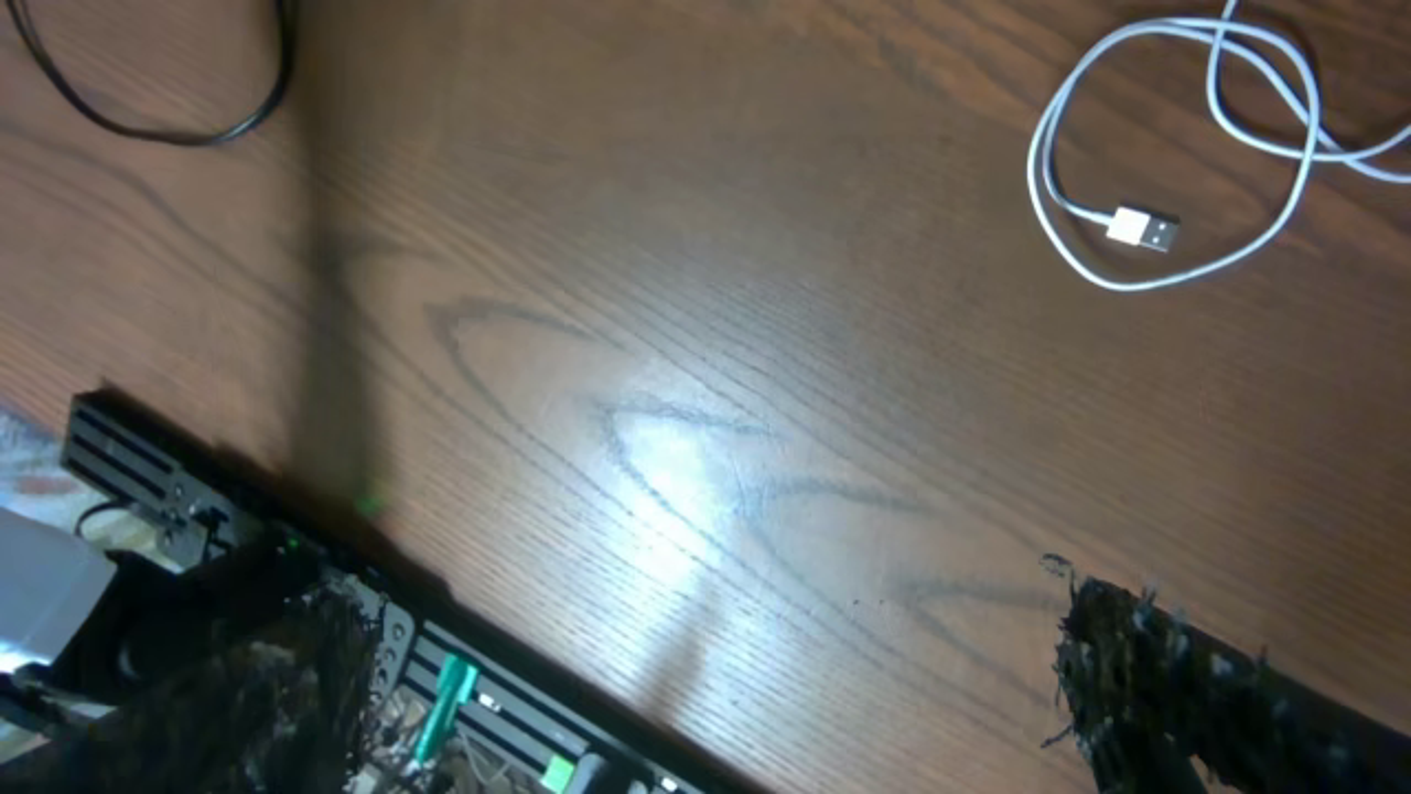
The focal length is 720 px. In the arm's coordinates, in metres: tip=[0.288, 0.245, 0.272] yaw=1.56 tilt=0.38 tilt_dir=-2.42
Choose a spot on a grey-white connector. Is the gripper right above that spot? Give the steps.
Grey-white connector: pixel (1143, 230)
Where the gripper would land: (846, 384)
Error right in the picture ≈ 0.127 m
Error up in the picture ≈ 0.074 m
Picture right, in the arm's axes = (cos(yaw), sin(yaw)) = (cos(1.56), sin(1.56)) = (0.011, 1.000)
Picture up, in the arm's axes = (-sin(yaw), cos(yaw)) = (-1.000, 0.011)
Move = error right × picture right + error up × picture up = 0.127 × (0.011, 1.000) + 0.074 × (-1.000, 0.011) = (-0.073, 0.128) m
Goal = tip + move = (0.288, 0.245) + (-0.073, 0.128) = (0.215, 0.373) m
Distance to move = √((-0.073)² + 0.128²) = 0.147 m
Lined up (within 0.02 m)? 0.147 ≥ 0.02, so no
